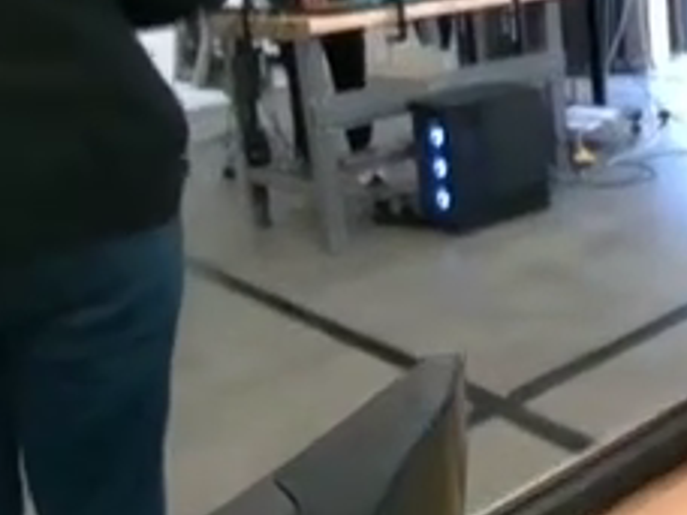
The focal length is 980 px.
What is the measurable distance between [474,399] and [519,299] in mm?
663

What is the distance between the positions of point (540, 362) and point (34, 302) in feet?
5.419

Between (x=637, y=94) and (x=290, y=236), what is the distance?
2.304m

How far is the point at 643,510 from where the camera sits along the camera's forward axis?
16.89 inches

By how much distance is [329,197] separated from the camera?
3461 millimetres

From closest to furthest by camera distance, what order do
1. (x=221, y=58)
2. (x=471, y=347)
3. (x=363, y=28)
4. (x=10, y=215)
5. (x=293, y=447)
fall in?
(x=10, y=215), (x=293, y=447), (x=471, y=347), (x=363, y=28), (x=221, y=58)

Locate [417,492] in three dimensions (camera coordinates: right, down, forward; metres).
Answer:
(0.006, 0.019, 0.079)

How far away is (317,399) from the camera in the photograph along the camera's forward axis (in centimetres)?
246.2

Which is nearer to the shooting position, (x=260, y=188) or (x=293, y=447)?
(x=293, y=447)

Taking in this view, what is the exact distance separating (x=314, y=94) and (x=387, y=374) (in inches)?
49.02

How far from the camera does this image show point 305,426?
2.336 m

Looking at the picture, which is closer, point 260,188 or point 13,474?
point 13,474

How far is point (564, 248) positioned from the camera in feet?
10.545

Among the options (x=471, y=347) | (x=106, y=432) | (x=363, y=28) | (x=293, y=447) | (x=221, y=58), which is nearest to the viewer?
(x=106, y=432)

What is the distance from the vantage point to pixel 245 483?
2146 mm

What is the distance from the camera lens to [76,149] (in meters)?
0.986

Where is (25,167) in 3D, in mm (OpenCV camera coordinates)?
(-287, -85, 967)

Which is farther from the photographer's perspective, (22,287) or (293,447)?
(293,447)

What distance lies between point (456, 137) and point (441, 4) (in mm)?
465

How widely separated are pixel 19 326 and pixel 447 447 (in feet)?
3.292

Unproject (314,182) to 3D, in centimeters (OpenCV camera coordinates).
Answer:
(-8.4, -26.5, 347.3)

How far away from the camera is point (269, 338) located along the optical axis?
2869 mm

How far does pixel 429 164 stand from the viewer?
135.15 inches
